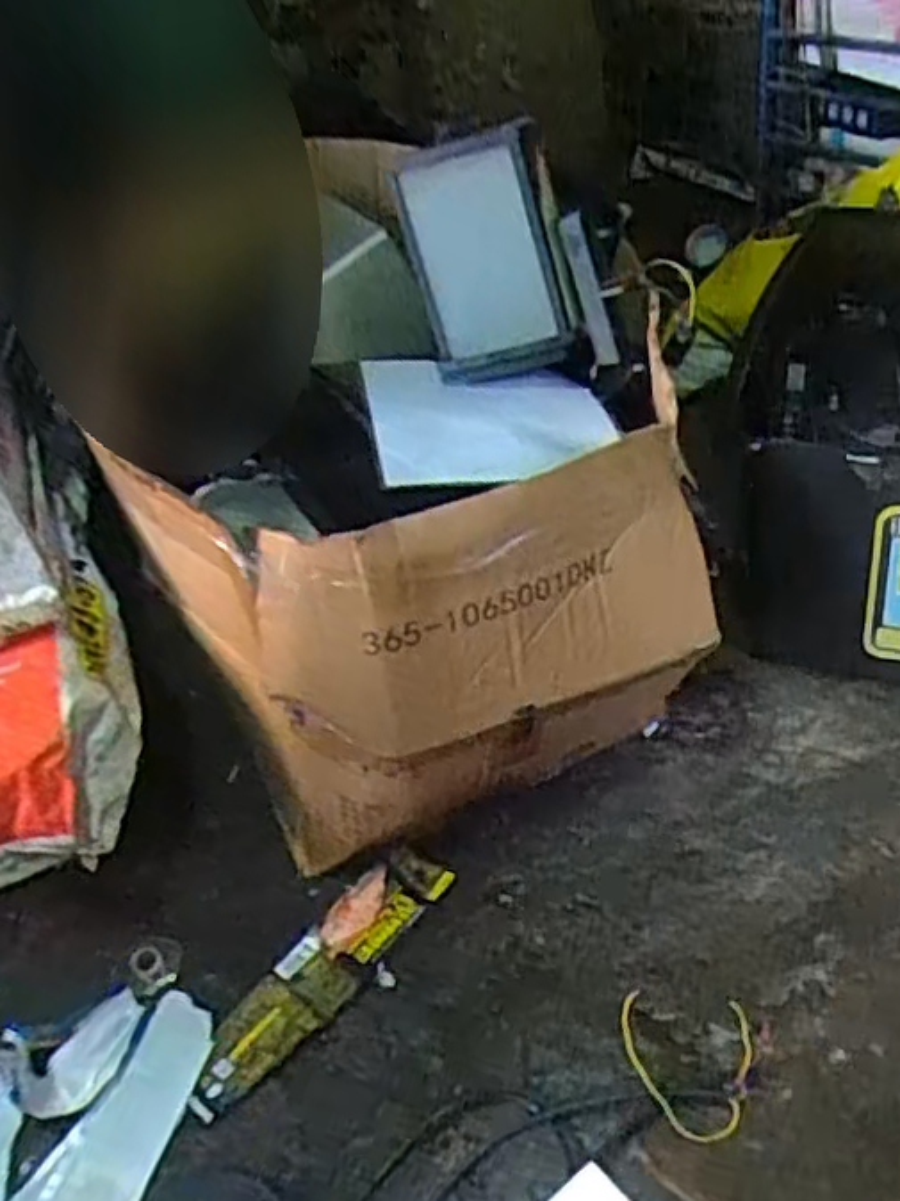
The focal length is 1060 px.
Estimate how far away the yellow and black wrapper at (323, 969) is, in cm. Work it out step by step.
Edge pixels: (428, 859), (191, 1112)
Physical size ≈ 28.4 cm
Size in pixels = √((428 − 191)² + (1112 − 859)²) = 347 px
Depth = focal length × physical size / size in pixels = 1060 × 28.4 / 347 = 86.8 cm
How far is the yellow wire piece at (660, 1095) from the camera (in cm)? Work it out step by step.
Edge pixels: (730, 1000), (730, 1138)
Physical size ≈ 10.1 cm
Size in pixels = 1138 − 1000 = 138 px
Depth = focal length × physical size / size in pixels = 1060 × 10.1 / 138 = 77.6 cm
